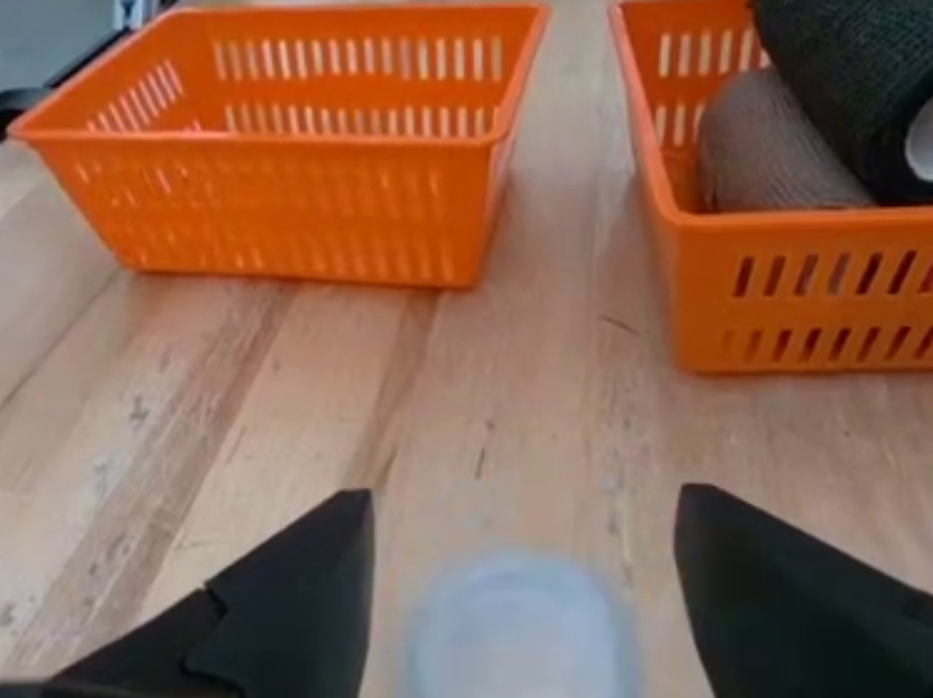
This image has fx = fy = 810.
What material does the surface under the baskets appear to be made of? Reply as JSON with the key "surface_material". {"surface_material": "wood"}
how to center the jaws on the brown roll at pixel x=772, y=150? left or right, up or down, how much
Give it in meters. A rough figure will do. Move the gripper 0.08 m to the right and 0.04 m up.
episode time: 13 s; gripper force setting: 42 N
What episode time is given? The episode time given is 13 s.
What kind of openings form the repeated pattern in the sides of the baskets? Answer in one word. Slots
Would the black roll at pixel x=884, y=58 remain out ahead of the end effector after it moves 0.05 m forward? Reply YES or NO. YES
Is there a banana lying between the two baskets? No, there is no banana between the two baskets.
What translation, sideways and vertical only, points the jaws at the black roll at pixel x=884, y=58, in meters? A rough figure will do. You'd go 0.09 m to the right and 0.06 m up.
